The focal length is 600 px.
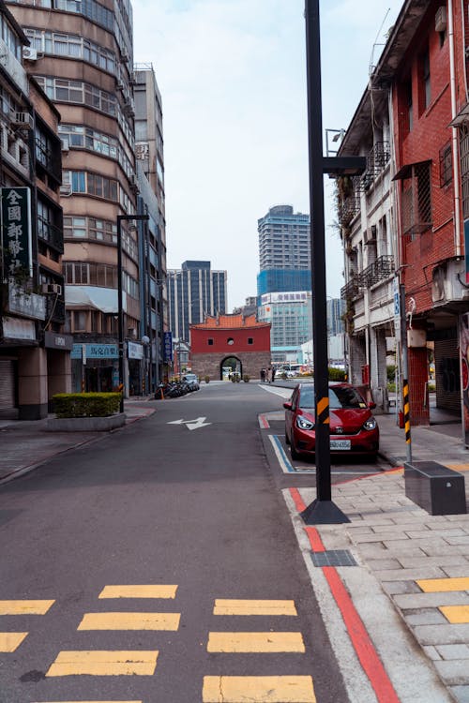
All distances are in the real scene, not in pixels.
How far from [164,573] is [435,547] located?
2726mm

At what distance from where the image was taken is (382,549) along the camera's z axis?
611cm

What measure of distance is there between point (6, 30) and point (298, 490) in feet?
76.4

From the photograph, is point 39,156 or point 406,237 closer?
point 406,237

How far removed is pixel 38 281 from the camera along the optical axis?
26.6 m

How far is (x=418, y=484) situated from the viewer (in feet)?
25.9

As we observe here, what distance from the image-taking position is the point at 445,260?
13.2 meters

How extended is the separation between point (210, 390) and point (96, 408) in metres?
36.0

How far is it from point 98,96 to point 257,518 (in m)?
39.7

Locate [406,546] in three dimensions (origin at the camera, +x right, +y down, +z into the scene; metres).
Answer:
(1.76, 1.99, 6.17)

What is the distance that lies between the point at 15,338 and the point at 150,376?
28.8 metres

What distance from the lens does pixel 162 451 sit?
565 inches

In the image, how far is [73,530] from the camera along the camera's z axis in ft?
23.8

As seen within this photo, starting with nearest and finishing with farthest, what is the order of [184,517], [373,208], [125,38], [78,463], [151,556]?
[151,556] < [184,517] < [78,463] < [373,208] < [125,38]

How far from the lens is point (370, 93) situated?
1978cm

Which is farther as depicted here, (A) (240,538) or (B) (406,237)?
(B) (406,237)

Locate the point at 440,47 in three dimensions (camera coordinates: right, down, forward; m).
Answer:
(5.02, -7.43, 14.76)

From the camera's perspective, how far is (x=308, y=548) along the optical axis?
627 centimetres

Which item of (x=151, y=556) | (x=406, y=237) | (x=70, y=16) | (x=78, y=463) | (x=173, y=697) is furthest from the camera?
(x=70, y=16)

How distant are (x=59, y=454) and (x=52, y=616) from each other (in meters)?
10.6

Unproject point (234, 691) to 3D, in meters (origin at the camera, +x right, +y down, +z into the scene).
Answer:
(0.00, 1.99, 3.54)

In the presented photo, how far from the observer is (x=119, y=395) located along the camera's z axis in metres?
22.0

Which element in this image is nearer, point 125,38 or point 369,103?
point 369,103
